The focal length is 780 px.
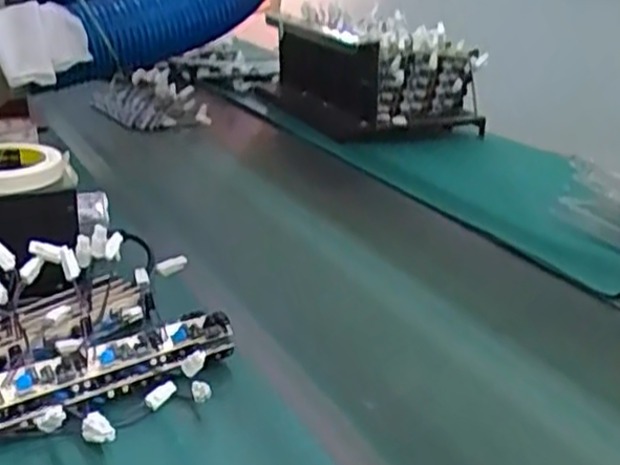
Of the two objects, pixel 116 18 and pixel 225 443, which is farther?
pixel 116 18

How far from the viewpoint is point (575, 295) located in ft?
2.653

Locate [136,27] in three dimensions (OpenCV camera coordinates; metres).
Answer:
(-0.255, -0.302, 1.137)

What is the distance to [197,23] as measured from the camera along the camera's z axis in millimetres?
1244

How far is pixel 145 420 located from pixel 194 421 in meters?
0.035

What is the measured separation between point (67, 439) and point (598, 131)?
1.118 meters

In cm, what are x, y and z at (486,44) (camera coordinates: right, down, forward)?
(30.2, -32.3, 135.4)

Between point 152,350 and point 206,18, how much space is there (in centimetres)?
77.5

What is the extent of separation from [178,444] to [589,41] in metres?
1.074

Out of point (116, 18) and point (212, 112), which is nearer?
point (116, 18)

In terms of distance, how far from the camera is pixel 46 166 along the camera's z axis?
704 millimetres

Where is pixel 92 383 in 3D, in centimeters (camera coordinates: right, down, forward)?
(-15.5, 10.8, 54.7)

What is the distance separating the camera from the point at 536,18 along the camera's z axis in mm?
1310

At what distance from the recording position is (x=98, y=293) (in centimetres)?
64.5

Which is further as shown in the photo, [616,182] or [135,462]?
[616,182]

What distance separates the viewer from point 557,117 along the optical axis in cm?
136.7

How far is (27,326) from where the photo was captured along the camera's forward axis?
592 millimetres

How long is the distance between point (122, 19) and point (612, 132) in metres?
0.830

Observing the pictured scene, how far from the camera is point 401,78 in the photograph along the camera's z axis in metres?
1.292

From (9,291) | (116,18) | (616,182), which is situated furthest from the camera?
(116,18)

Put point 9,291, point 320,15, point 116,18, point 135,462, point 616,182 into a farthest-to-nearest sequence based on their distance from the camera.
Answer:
point 320,15 > point 116,18 > point 616,182 > point 9,291 > point 135,462

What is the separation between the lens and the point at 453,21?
1.333m

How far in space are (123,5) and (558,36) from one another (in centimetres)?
71.6
